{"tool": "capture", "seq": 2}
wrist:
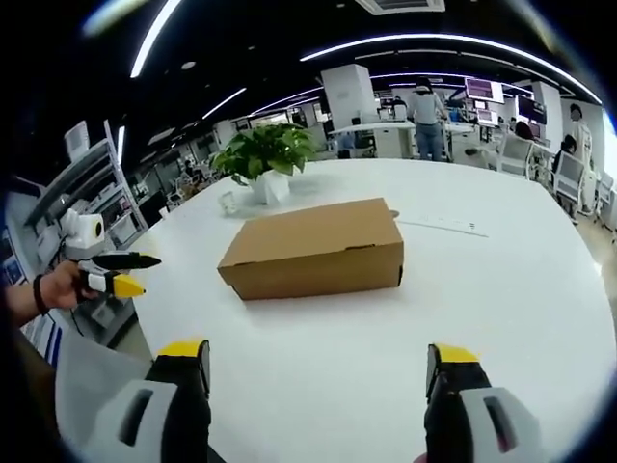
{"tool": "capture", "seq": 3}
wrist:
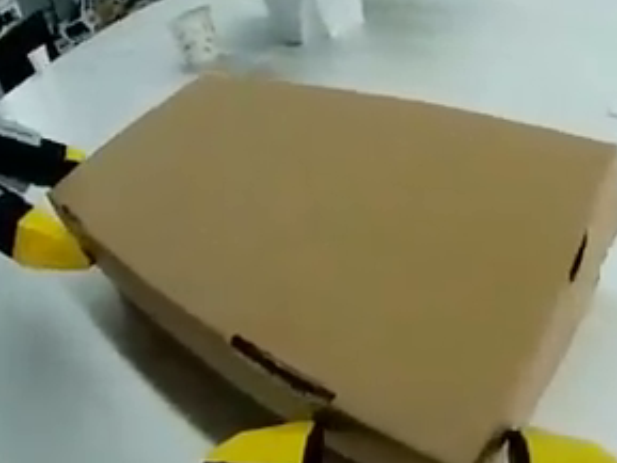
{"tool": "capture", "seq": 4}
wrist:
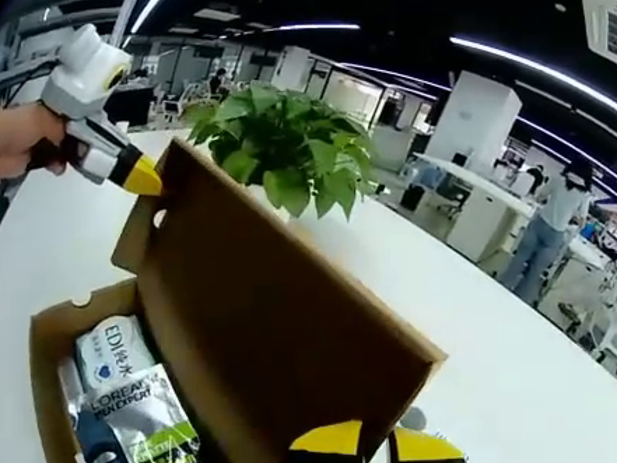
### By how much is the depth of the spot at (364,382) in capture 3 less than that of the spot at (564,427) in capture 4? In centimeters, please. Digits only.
17

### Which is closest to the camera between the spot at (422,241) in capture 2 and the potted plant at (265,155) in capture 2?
spot at (422,241) in capture 2

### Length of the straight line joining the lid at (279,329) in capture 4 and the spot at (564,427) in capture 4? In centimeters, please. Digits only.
55

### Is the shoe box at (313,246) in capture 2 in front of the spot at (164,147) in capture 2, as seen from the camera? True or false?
True

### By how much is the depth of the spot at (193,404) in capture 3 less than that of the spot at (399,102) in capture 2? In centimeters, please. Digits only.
379

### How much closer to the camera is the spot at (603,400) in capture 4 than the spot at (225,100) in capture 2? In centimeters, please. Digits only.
361

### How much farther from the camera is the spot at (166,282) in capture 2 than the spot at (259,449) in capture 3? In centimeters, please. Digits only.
38

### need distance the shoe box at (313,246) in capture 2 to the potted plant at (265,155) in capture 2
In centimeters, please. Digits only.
47

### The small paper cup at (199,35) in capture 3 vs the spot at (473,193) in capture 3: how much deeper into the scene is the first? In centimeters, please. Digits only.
48

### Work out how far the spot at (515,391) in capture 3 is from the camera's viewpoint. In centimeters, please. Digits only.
9

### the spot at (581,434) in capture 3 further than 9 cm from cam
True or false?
True

